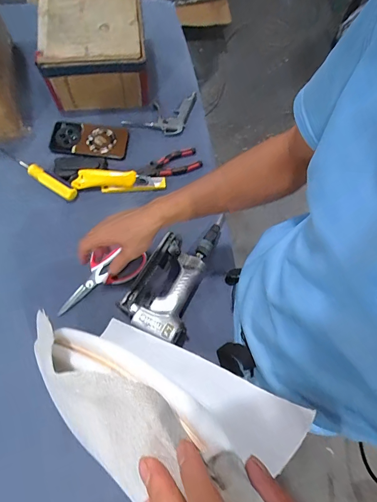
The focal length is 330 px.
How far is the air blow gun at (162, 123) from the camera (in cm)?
72.5
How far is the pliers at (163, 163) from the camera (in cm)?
70.1
